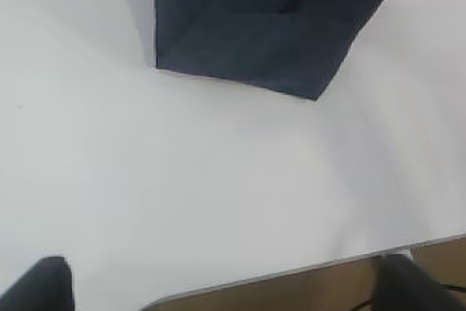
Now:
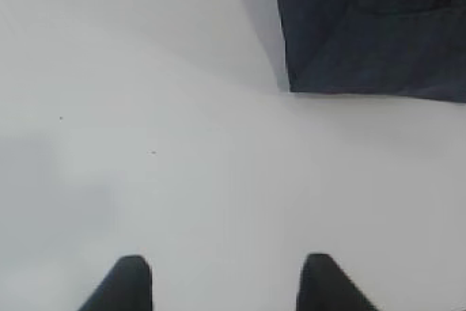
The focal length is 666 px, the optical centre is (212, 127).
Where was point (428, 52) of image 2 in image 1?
[276, 49]
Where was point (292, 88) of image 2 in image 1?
[157, 65]
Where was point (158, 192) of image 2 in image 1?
[20, 145]
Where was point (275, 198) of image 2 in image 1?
[129, 163]
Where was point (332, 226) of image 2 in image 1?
[177, 191]
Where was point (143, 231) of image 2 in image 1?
[2, 180]
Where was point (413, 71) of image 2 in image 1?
[263, 64]
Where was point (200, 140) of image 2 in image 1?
[66, 102]
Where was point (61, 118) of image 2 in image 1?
out of view
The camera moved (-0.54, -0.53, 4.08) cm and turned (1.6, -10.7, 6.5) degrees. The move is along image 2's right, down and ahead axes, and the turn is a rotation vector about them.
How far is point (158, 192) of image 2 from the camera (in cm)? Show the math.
Match in image 1: (20, 145)
Lens distortion: small
Without the rotation = (20, 145) rotated by (-1.6, 10.7, -6.5) degrees = (153, 177)
Disparity in y = 177 − 192 = -15 px
Pixels from centre = 177 − 127 = 50 px
Depth = (focal length × move down − pixels from centre × move ahead) ÷ disparity = (666 × (-0.53) − 50 × 4.08) ÷ (-15) = (-352.98 − 204) ÷ (-15) = -556.98 ÷ (-15) = 37.1 cm
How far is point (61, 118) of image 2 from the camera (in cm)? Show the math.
Match in image 1: out of view, so can't triangulate
Estimated depth ≈ 38.4 cm
